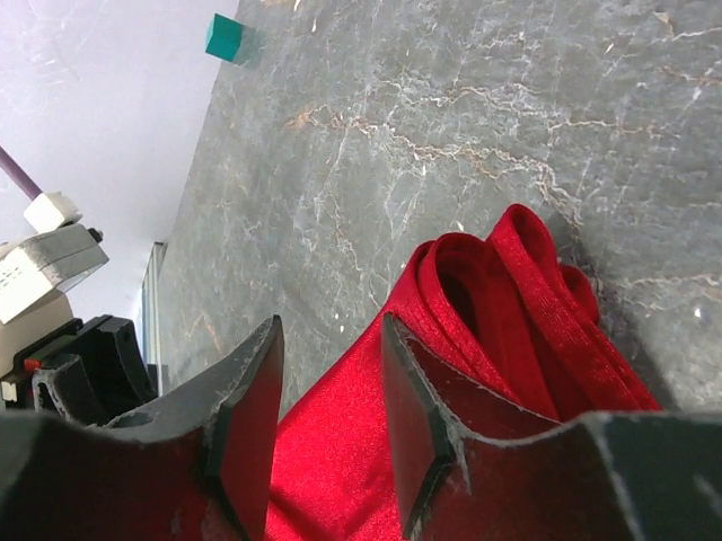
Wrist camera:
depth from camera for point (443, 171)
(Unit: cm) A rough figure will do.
From where the picture was taken, point (443, 171) is about 16 cm away.
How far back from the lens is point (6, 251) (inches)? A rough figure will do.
The z-distance from the camera to point (6, 251) is 8 in.
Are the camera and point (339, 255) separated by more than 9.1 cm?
Yes
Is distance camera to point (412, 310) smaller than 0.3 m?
Yes
